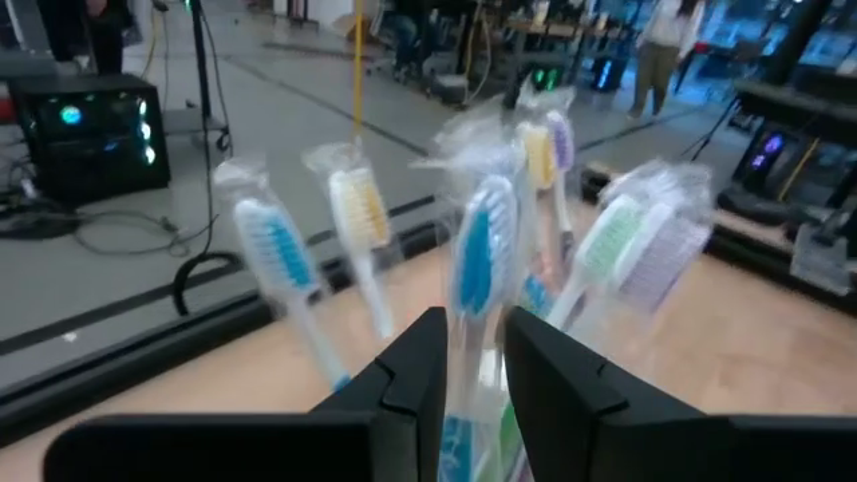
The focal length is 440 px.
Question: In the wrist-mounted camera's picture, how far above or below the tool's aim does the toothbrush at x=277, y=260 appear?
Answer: 1.0 centimeters up

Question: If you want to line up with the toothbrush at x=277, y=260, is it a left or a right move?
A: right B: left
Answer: B: left

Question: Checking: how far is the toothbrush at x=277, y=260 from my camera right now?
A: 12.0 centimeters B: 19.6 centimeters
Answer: A: 12.0 centimeters

